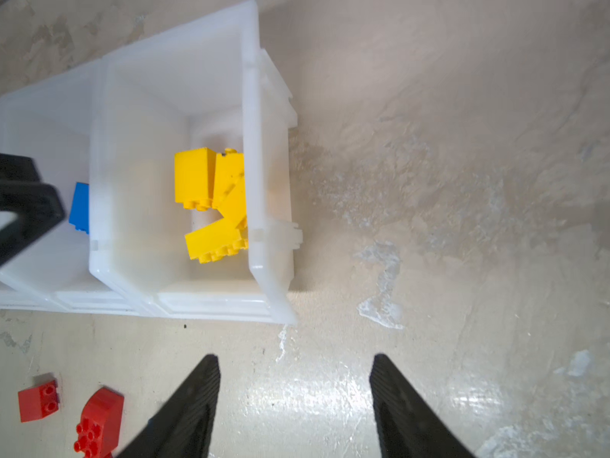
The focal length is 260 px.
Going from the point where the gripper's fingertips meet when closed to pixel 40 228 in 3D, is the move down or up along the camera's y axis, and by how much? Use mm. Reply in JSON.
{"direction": "up", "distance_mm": 49}

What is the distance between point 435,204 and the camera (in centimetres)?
18.3

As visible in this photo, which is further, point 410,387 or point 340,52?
point 340,52

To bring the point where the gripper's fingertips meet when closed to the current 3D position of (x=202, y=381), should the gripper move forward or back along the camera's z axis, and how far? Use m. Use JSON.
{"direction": "back", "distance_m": 0.017}

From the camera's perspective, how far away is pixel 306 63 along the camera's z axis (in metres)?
0.215

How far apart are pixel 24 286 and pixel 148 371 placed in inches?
5.02

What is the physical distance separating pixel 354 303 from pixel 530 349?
0.356ft

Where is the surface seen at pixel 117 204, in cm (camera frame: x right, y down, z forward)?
(-12.8, -1.6, 17.1)

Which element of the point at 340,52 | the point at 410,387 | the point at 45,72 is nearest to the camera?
the point at 410,387

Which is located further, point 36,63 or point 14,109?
point 36,63

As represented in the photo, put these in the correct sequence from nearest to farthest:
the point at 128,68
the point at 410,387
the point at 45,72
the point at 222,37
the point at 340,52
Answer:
the point at 410,387, the point at 222,37, the point at 128,68, the point at 340,52, the point at 45,72

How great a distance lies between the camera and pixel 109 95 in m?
0.172

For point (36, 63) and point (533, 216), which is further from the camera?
point (36, 63)

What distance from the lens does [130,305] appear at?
20.1 cm

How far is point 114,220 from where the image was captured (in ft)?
0.555

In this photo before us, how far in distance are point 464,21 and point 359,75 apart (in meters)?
0.076

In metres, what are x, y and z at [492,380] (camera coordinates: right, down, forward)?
(0.119, 0.091, 0.171)

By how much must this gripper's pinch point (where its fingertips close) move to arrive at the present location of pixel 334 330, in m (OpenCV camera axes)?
(0.027, 0.024, 0.106)

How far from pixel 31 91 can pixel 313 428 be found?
336 mm

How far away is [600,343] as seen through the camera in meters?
0.156

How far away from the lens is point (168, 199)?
0.699 ft

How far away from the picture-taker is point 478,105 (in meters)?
0.178

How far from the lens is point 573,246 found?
6.35 inches

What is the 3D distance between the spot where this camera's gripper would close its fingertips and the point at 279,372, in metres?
0.133

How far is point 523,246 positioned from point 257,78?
0.618 ft

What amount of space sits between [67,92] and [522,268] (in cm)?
34.7

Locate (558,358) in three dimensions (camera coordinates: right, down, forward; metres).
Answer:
(0.152, 0.073, 0.162)
